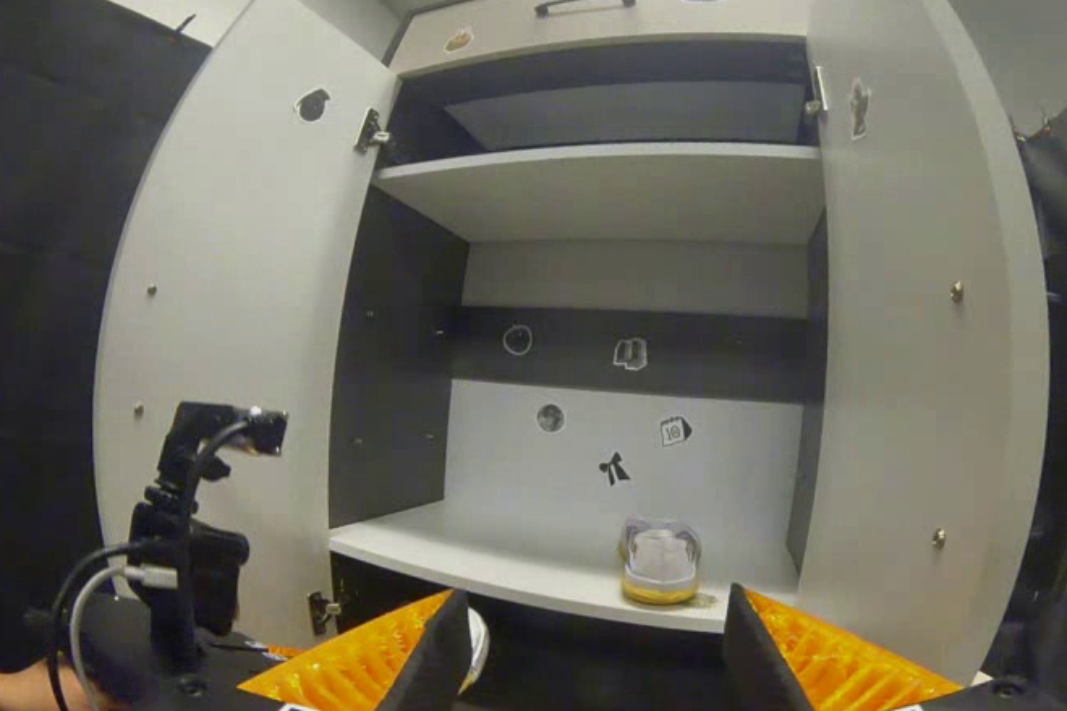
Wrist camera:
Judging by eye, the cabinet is 0.525 m from the camera.
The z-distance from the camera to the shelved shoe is 0.399 m.
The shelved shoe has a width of 0.067 m.
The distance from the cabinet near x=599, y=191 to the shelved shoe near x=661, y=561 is 0.424 m.
